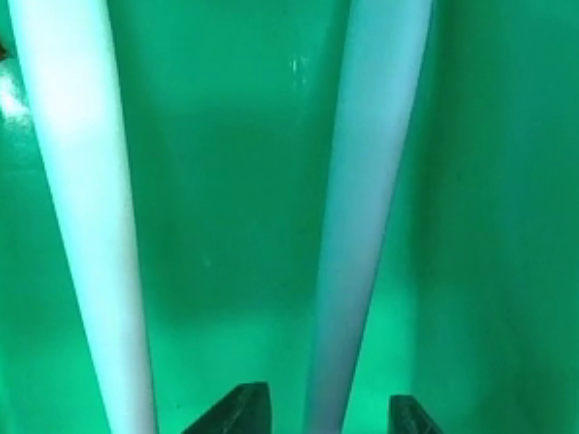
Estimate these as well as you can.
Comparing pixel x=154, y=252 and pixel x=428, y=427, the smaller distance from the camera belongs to pixel x=428, y=427.
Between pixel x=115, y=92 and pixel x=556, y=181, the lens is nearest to pixel x=556, y=181.
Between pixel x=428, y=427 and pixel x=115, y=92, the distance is 0.078 meters.
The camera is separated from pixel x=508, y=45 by 0.124 meters.
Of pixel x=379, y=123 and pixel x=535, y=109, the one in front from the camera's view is pixel x=535, y=109.
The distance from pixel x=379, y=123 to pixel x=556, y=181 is 0.040 meters.
